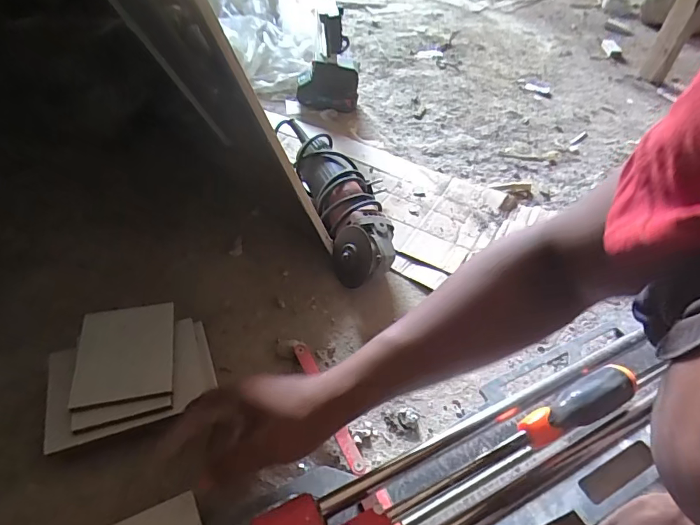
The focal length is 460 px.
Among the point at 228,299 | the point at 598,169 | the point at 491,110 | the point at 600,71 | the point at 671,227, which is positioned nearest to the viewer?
the point at 671,227

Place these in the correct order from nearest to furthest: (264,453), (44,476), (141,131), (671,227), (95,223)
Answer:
(671,227) < (264,453) < (44,476) < (95,223) < (141,131)

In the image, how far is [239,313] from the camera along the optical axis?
21.74 inches

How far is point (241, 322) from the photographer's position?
1.788ft

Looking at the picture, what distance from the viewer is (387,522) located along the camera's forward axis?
1.035 ft

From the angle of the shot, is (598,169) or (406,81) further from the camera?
(406,81)

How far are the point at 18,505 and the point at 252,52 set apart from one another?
943mm

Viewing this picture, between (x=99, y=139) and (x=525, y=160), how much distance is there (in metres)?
0.734

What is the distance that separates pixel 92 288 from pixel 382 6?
134.1cm

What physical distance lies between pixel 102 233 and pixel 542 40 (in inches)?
49.54

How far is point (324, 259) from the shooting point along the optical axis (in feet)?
2.076

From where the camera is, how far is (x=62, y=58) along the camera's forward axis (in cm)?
65.7

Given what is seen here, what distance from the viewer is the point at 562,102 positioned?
3.356 feet

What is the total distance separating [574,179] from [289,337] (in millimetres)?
588

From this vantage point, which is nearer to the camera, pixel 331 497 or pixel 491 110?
pixel 331 497

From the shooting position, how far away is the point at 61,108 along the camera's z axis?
0.710 m

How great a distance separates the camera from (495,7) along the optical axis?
4.932 feet

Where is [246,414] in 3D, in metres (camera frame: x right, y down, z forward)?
(-0.075, 0.110, 0.331)

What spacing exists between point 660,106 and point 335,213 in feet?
3.103

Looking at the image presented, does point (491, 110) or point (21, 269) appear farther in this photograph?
point (491, 110)

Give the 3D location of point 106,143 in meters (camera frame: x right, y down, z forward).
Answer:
(-0.400, -0.195, 0.751)

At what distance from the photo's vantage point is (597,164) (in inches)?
33.67

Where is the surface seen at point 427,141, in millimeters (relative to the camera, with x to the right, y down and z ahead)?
(146, -230, 869)
